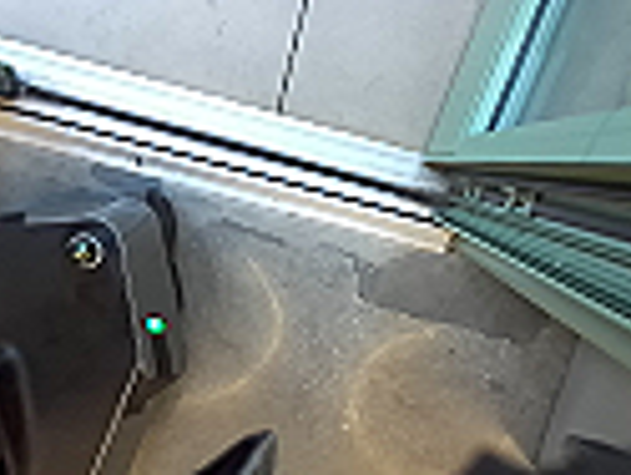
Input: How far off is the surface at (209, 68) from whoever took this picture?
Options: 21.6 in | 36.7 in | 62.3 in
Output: 36.7 in
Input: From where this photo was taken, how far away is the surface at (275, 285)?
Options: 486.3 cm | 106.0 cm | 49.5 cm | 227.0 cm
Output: 106.0 cm
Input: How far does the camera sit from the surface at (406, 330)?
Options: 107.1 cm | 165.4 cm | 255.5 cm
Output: 107.1 cm
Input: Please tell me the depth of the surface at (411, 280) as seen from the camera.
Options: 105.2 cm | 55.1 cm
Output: 105.2 cm
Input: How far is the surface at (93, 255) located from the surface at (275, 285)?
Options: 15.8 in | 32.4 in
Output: 15.8 in
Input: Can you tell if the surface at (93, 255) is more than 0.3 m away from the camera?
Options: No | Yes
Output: Yes
